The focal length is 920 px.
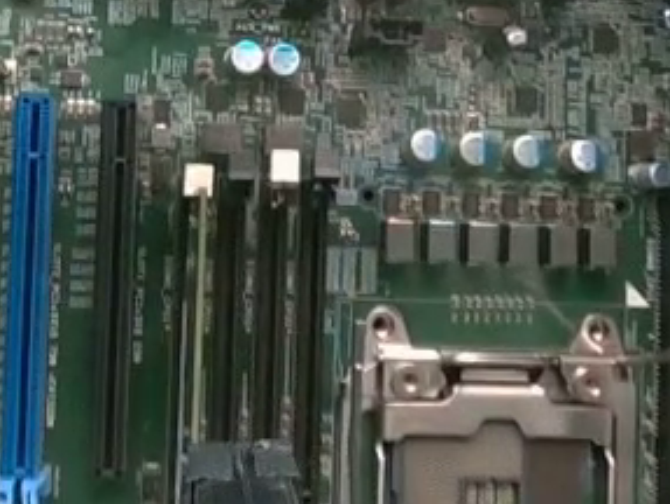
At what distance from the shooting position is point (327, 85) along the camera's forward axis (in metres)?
0.234

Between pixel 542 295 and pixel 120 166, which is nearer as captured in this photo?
pixel 120 166

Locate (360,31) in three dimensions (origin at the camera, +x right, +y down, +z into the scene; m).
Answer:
(0.006, -0.054, 0.225)

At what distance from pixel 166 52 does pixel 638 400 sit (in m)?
0.150

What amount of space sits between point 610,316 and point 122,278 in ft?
0.412

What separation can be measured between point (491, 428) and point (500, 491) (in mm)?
16

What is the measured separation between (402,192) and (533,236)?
0.034 metres

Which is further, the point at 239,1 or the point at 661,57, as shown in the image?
the point at 661,57

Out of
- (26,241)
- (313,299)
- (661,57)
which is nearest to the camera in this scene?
(26,241)

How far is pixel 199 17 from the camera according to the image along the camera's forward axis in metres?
0.226

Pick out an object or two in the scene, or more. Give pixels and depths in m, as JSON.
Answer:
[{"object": "motherboard", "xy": [155, 302], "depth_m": 0.226}]

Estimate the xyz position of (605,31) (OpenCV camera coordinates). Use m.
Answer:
(0.070, -0.058, 0.249)

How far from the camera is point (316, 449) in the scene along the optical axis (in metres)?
0.233

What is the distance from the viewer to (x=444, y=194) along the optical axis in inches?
9.46

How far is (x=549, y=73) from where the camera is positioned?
0.246 metres

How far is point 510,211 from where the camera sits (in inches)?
9.58

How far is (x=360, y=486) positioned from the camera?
237 millimetres

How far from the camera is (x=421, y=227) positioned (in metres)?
0.236
